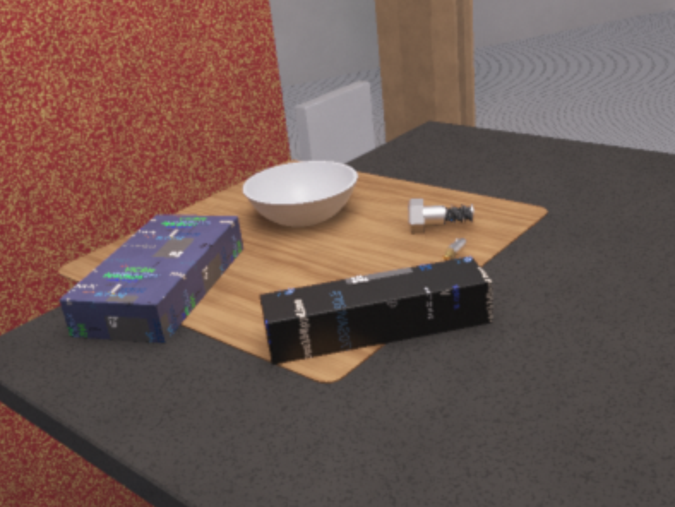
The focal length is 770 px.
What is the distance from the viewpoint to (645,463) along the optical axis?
462 mm

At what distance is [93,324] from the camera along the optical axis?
25.65 inches

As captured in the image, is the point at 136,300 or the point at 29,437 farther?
the point at 29,437

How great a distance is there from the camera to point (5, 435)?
1.062 metres

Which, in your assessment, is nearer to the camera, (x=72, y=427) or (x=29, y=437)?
(x=72, y=427)

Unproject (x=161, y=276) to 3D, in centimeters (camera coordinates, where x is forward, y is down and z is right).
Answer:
(66.7, 2.0, -15.3)

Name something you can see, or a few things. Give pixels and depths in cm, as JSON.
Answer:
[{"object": "bowl", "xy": [300, 189], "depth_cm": 88.3}, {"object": "bolt", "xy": [436, 214], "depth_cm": 76.8}, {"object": "box", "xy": [376, 309], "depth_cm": 58.9}]

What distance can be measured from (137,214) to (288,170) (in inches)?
14.22

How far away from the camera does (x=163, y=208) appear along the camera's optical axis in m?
1.183

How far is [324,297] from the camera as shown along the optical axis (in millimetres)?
602

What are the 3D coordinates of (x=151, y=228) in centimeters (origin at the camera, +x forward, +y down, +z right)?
(76.5, -2.5, -18.5)

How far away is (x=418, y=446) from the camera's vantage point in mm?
497

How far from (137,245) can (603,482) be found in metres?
0.468

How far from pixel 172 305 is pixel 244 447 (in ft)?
0.581

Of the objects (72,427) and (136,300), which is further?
(136,300)

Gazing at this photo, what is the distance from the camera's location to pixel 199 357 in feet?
2.034

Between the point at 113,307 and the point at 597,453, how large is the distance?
39.0cm

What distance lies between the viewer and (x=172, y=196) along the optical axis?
3.905ft
